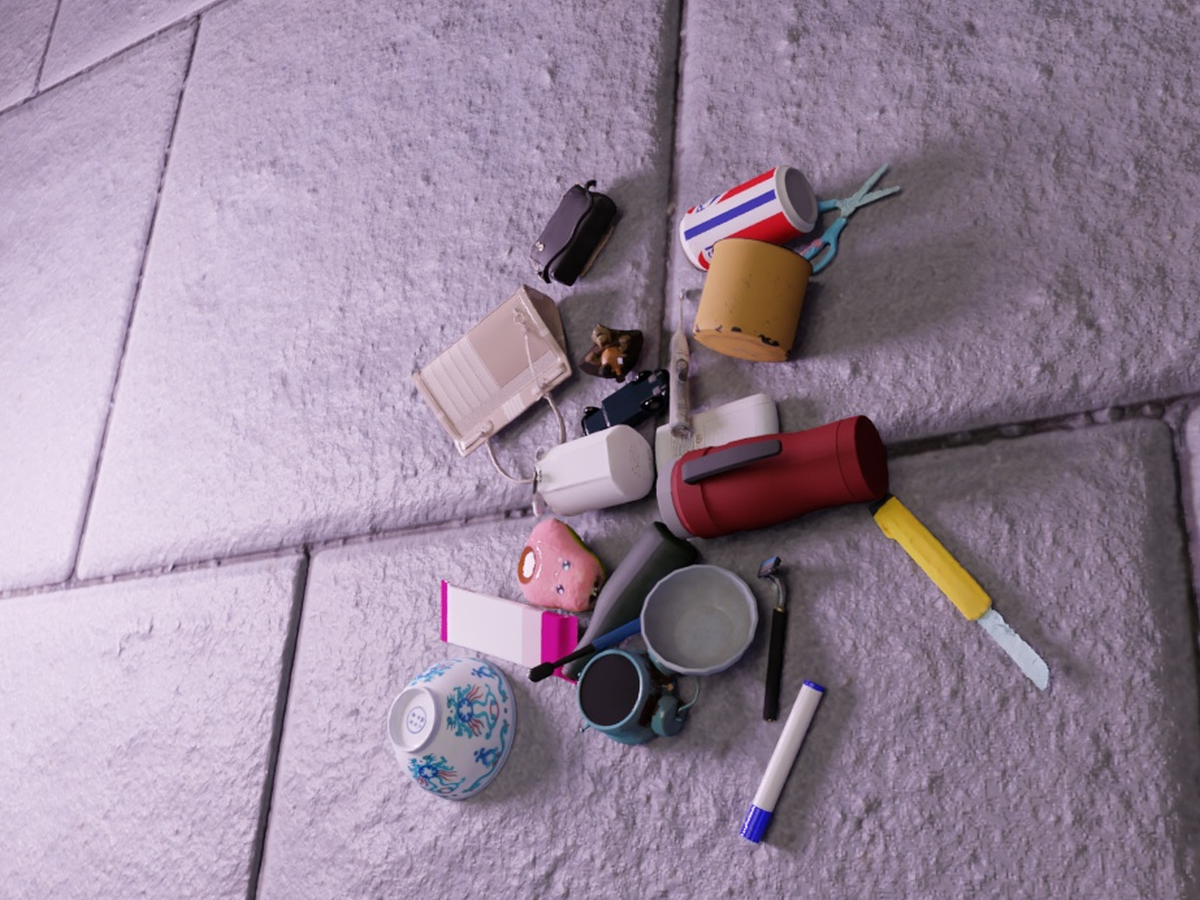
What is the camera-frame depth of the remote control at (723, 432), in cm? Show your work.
Edge pixels: (655, 452), (777, 408)
Physical span across the line of sight ≈ 12.7 cm
Span in the image = √((777 - 655)² + (452 - 408)²) = 130 px
Focal length ≈ 1190 px
Depth = focal length × physical span / span in the image = 1190 × 12.7 / 130 = 116.3 cm
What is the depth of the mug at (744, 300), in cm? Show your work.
Edge pixels: (767, 242), (735, 358)
Physical span across the line of sight ≈ 11.6 cm
Span in the image = √((767 - 735)² + (358 - 242)²) = 120 px
Depth = focal length × physical span / span in the image = 1190 × 11.6 / 120 = 115.0 cm
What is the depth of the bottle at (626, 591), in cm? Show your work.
Edge pixels: (555, 674), (692, 544)
Physical span across the line of sight ≈ 18.1 cm
Span in the image = √((692 - 555)² + (674 - 544)²) = 189 px
Depth = focal length × physical span / span in the image = 1190 × 18.1 / 189 = 114.0 cm
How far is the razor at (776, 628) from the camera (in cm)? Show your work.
Edge pixels: (771, 557), (777, 719)
Physical span across the line of sight ≈ 14.5 cm
Span in the image = √((777 - 771)² + (719 - 557)²) = 162 px
Depth = focal length × physical span / span in the image = 1190 × 14.5 / 162 = 106.5 cm
